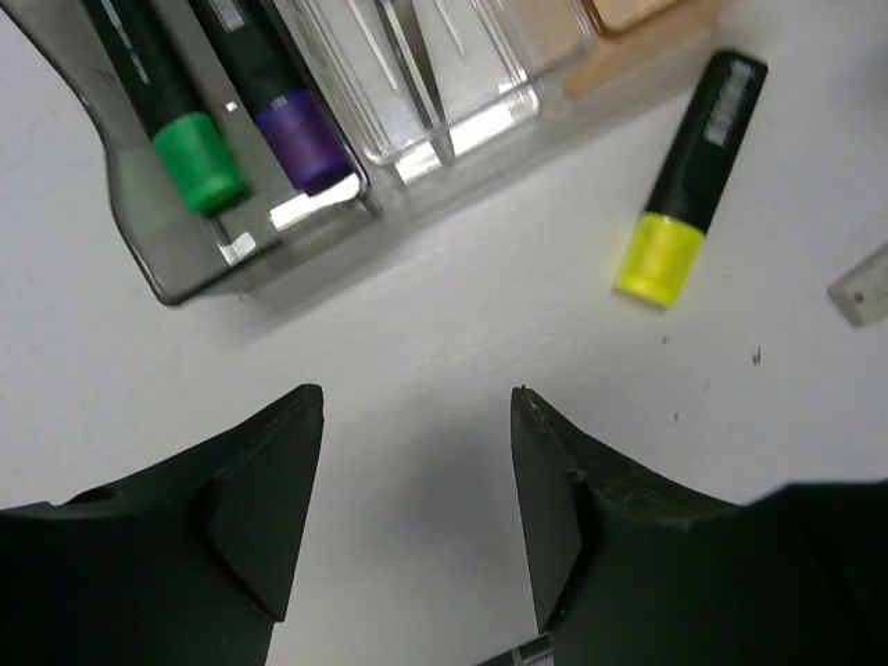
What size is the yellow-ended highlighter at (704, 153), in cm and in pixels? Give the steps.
Physical size ≈ 10.4 cm
Edges: (642, 298), (746, 57)
Size in the image = √((746 − 642)² + (298 − 57)²) = 262 px
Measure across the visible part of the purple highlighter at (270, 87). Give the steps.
Physical size ≈ 2.5 cm
Edges: (243, 102), (298, 73)
Size in the image = √((298 − 243)² + (102 − 73)²) = 62 px
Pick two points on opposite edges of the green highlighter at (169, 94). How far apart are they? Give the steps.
Physical size ≈ 2.6 cm
Edges: (136, 112), (193, 82)
Size in the image = √((193 − 136)² + (112 − 82)²) = 64 px
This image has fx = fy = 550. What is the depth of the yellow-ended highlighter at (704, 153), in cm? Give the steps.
Distance = focal length × physical size / size in the image = 550 × 10.4 / 262 = 21.8 cm
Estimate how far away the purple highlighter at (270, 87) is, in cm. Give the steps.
Distance = focal length × physical size / size in the image = 550 × 2.5 / 62 = 22.2 cm
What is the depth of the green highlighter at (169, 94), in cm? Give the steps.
Distance = focal length × physical size / size in the image = 550 × 2.6 / 64 = 22.3 cm
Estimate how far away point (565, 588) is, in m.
0.09
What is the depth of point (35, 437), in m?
0.25
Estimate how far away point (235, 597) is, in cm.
8.7
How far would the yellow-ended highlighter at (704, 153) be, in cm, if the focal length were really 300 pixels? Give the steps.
Distance = focal length × physical size / size in the image = 300 × 10.4 / 262 = 11.9 cm
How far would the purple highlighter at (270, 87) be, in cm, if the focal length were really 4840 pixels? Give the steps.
Distance = focal length × physical size / size in the image = 4840 × 2.5 / 62 = 195.2 cm
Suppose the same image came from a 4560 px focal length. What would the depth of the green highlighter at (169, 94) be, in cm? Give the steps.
Distance = focal length × physical size / size in the image = 4560 × 2.6 / 64 = 185.2 cm
